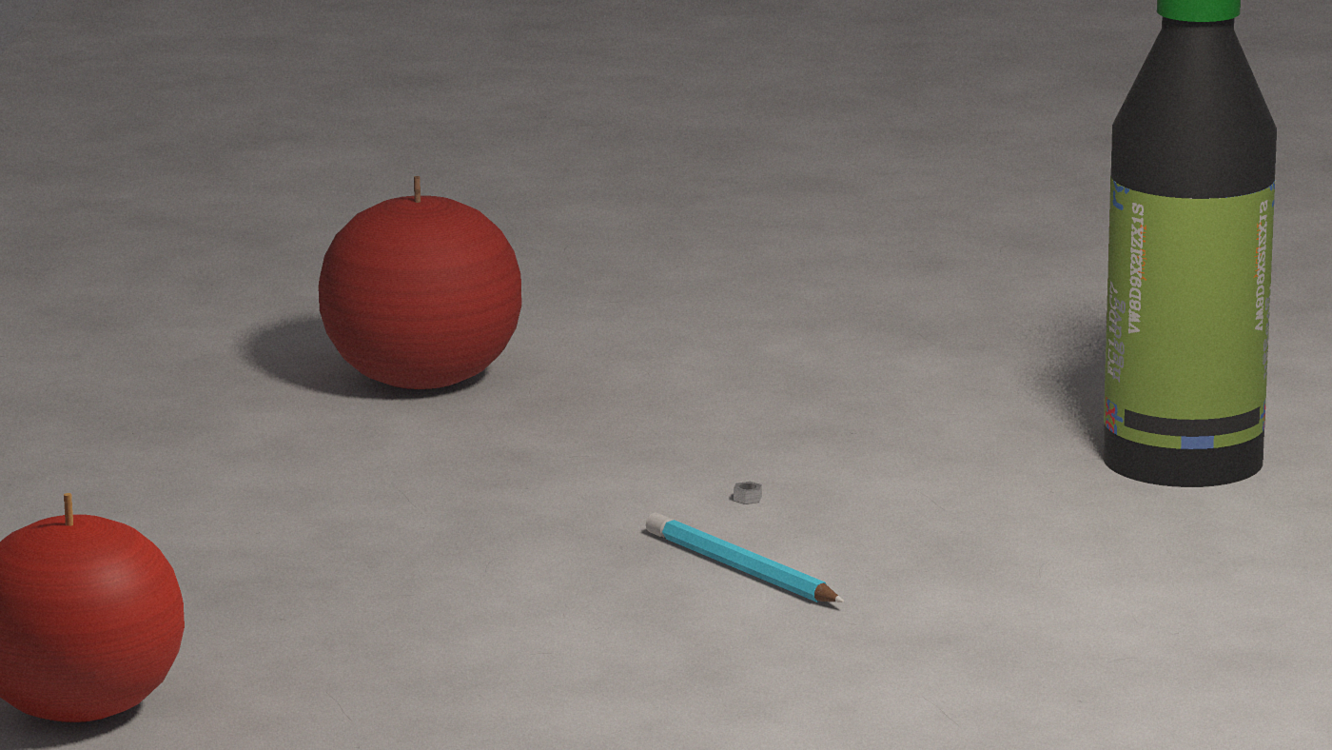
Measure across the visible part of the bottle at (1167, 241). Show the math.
Actual size ≈ 5.9 cm
Endpoints: (1108, 240), (1271, 245)
Size in the image = sqrt((1271 - 1108)^2 + (245 - 240)^2) = 163 px
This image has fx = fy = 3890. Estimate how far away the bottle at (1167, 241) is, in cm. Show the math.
Distance from the camera = focal length * actual size / size in the image = 3890 * 5.9 / 163 = 140.8 cm
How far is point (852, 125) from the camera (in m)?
1.93
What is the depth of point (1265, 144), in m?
1.40
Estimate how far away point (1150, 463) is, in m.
1.43
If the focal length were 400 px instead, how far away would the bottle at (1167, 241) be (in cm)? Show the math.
Distance from the camera = focal length * actual size / size in the image = 400 * 5.9 / 163 = 14.5 cm
